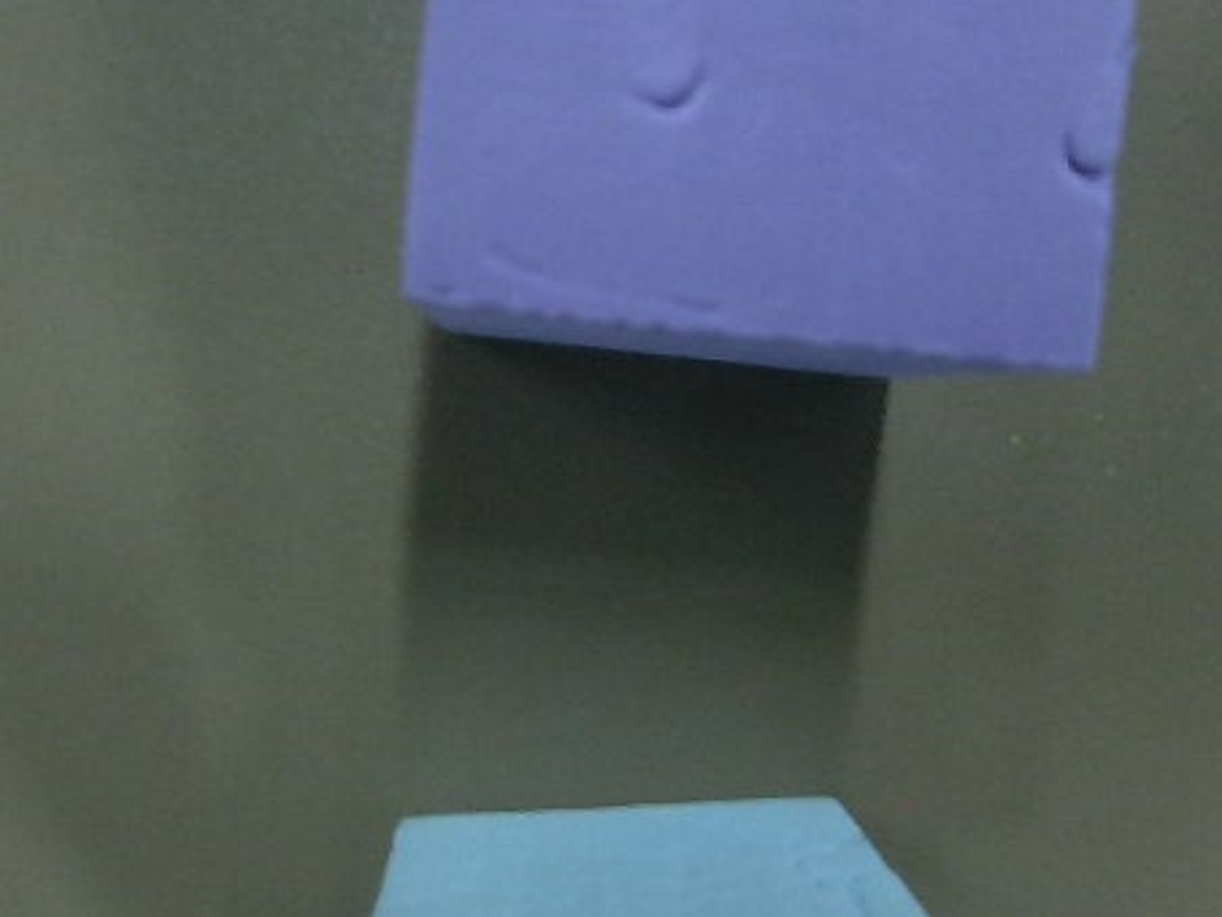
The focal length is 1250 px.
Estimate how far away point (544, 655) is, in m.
0.170
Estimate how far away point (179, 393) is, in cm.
16.6
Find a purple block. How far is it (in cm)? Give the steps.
Pixel: (771, 90)
Edges: (425, 48), (1123, 111)
Span in pixels = sqrt((1123 - 425)^2 + (111 - 48)^2) = 701 px
Actual span ≈ 6.0 cm
Distance from the camera = focal length * actual span / span in pixels = 1250 * 6.0 / 701 = 10.7 cm
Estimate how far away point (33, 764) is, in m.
0.169
